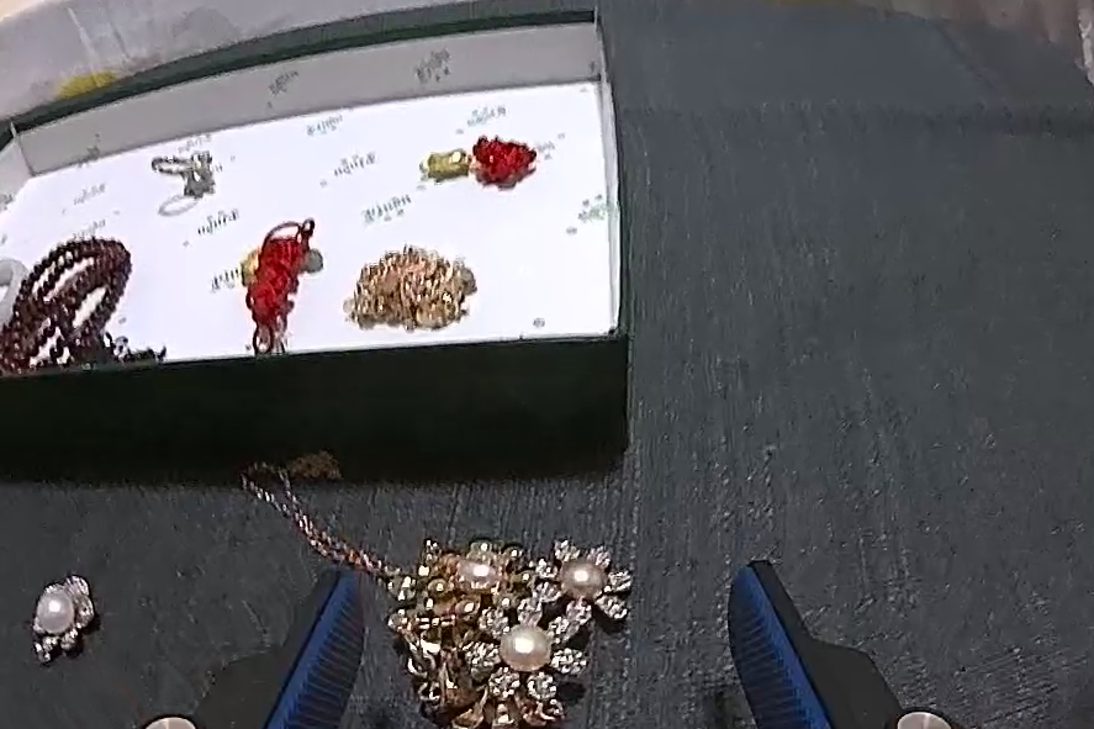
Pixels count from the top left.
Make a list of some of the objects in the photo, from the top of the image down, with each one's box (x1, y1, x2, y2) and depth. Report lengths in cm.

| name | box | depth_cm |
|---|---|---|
| red bead jewelry | [422, 137, 538, 187] | 26.2 |
| red bead jewelry | [245, 221, 315, 355] | 23.1 |
| silver brooch | [32, 576, 97, 665] | 15.2 |

